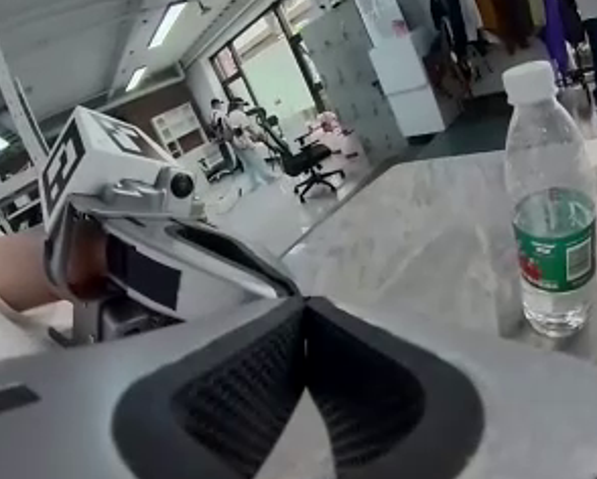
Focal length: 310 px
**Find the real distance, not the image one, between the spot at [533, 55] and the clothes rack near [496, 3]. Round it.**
about 22 inches

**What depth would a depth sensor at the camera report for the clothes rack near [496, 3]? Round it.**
about 65 inches

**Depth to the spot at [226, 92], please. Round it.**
about 172 inches

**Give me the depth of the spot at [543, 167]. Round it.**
about 6 inches

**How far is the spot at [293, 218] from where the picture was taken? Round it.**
about 129 inches

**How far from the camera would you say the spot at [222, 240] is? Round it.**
about 8 inches

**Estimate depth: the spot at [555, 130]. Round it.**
about 6 inches

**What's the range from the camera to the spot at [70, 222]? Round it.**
about 6 inches

